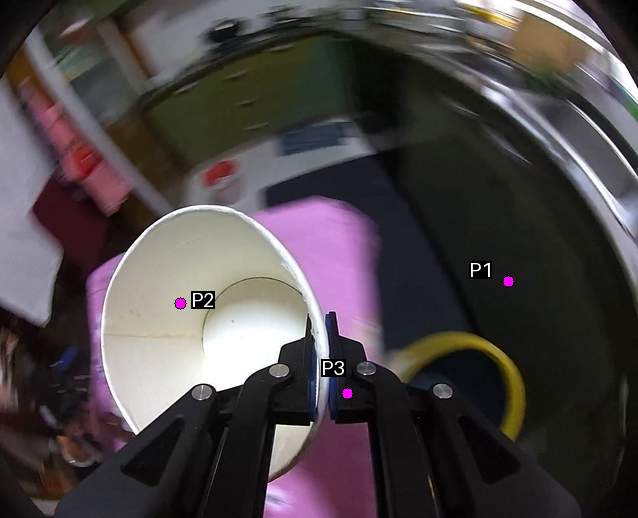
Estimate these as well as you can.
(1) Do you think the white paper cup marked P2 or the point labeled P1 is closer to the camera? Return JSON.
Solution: {"value": "white paper cup marked P2"}
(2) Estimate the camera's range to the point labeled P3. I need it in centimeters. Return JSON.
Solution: {"value_cm": 7.0}
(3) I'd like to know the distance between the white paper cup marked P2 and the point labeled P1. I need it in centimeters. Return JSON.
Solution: {"value_cm": 67.6}
